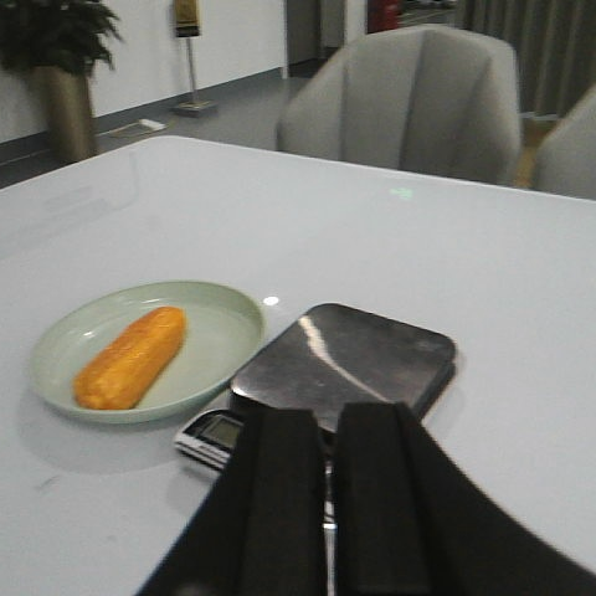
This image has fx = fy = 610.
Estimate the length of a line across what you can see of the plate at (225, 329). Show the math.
Real size ~ 19.2 cm
Edge pixels: (31, 375), (263, 329)
Size in the image = sqrt((263 - 31)**2 + (375 - 329)**2) = 237 px
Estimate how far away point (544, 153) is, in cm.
103.7
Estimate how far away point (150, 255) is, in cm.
74.0
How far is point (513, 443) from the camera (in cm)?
44.1
